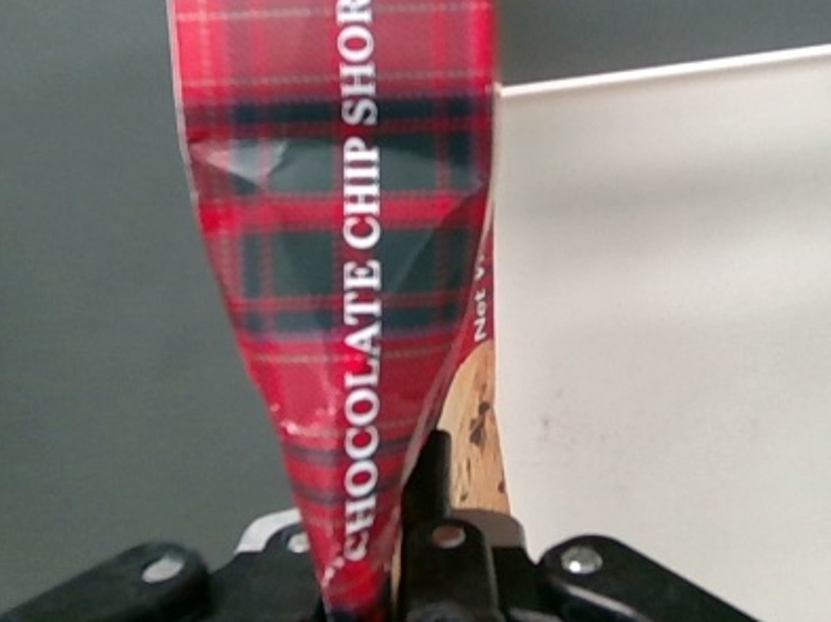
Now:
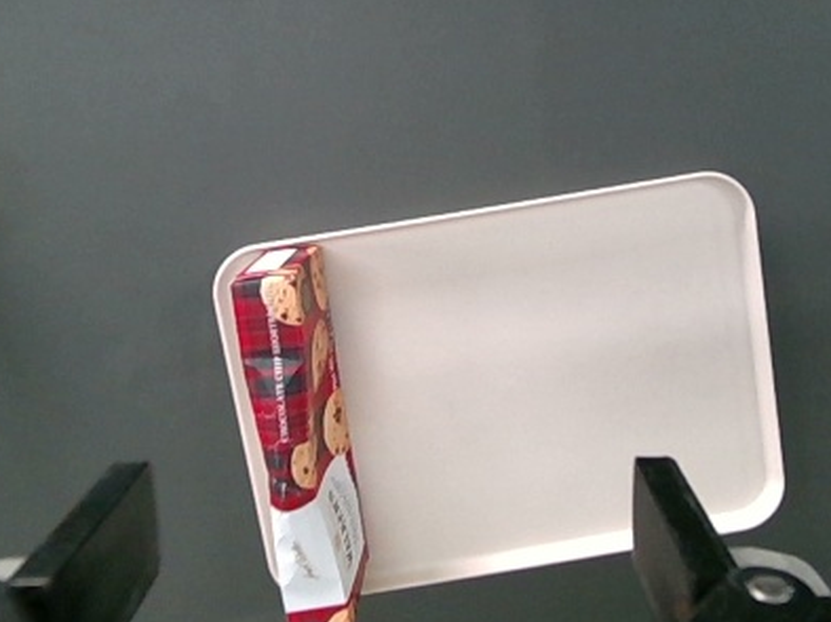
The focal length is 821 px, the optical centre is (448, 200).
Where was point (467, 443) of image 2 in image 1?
[790, 487]
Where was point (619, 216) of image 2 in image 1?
out of view
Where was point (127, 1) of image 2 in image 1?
out of view
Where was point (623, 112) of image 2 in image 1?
out of view
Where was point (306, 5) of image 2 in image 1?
out of view
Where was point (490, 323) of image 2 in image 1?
out of view
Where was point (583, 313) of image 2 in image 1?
out of view
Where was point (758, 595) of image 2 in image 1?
on the gripper
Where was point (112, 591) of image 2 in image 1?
on the gripper
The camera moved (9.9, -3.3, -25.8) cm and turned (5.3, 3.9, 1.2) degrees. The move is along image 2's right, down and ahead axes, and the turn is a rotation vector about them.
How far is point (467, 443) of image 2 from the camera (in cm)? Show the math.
In image 1: (790, 487)
Lens distortion: small
Corrected for the turn = (790, 487) rotated by (-5.3, -3.9, -1.2) degrees = (744, 560)
Parallax in x = 744 - 467 = 277 px
Pixels from centre = 744 - 448 = 296 px
Depth = (focal length · move right - pixels from centre · move ahead) / parallax = (821 · 9.9 - 296 · (-25.8)) / 277 = (8127.9 - (-7636.8)) / 277 = 15764.7 / 277 = 56.9 cm
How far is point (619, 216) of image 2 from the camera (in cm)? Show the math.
In image 1: out of view, so can't triangulate
Estimated depth ≈ 54.8 cm
